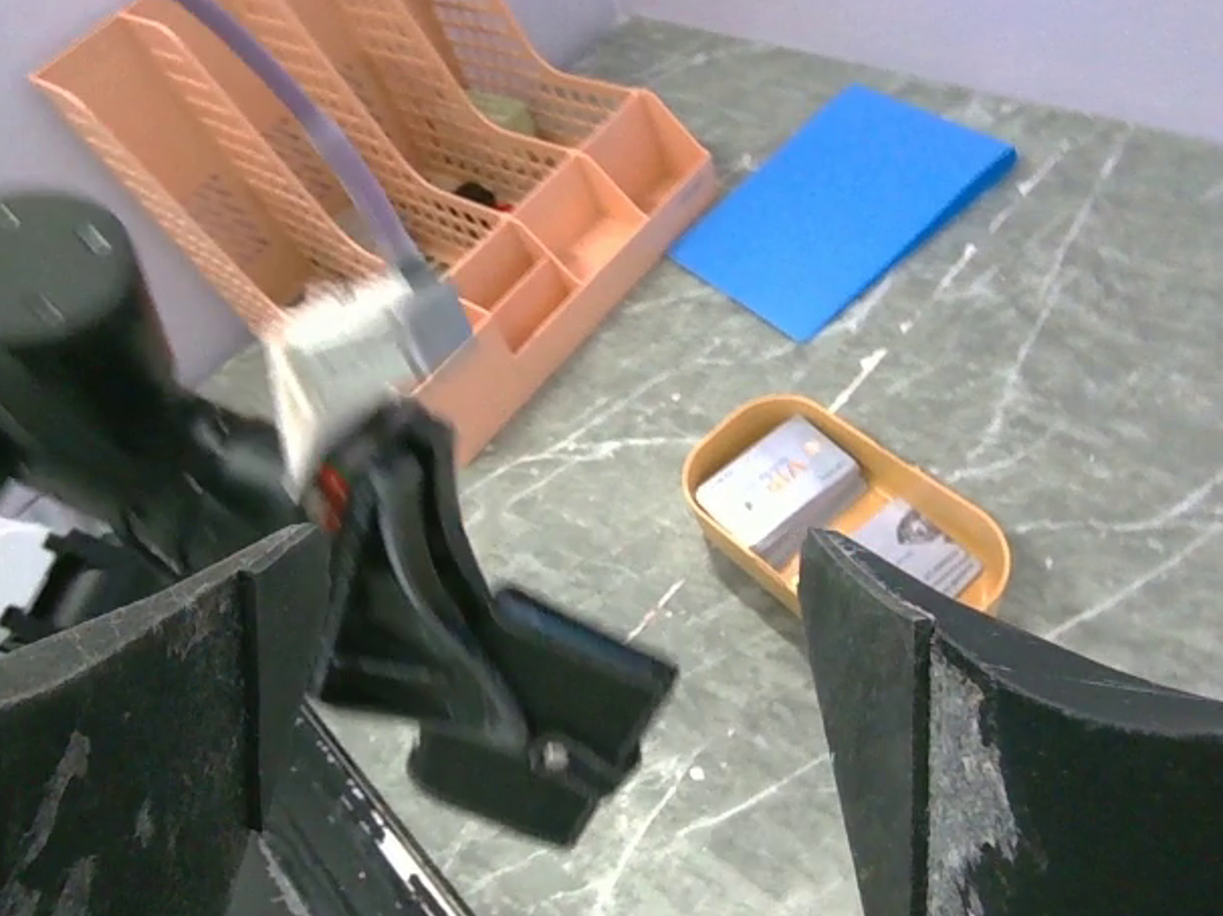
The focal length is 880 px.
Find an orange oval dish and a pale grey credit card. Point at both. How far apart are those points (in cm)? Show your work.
Orange oval dish: at (897, 481), depth ≈ 51.7 cm
Pale grey credit card: at (897, 535), depth ≈ 51.0 cm
Gap in the image plane ≈ 3.2 cm
Depth gap = 51.7 − 51.0 = 0.7 cm
Distance = √(gap in the image plane² + depth gap²) = √(3.2² + 0.7²) = 3.3 cm
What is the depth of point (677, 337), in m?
0.66
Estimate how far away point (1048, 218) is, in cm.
62.4
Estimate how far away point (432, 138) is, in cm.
81.5
